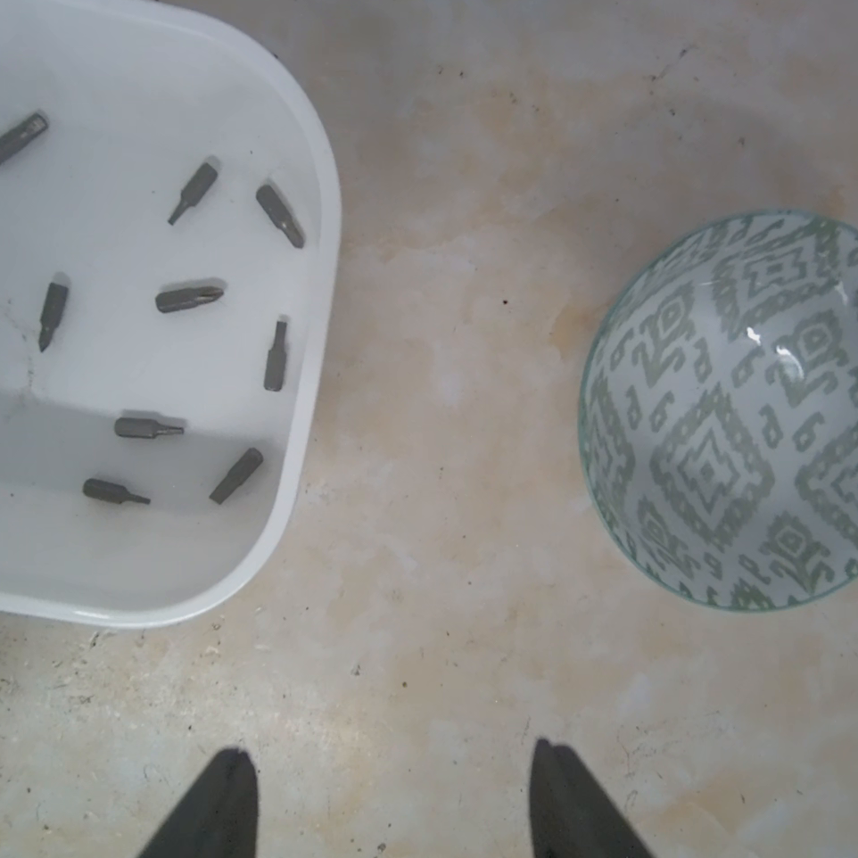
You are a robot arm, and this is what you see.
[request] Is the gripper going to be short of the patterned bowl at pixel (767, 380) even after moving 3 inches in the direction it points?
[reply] yes
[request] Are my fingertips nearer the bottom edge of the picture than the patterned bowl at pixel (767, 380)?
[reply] Yes.
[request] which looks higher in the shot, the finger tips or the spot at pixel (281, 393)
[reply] The spot at pixel (281, 393) is higher in the shot.
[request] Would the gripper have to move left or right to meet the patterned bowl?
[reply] Right, as far as I can tell.
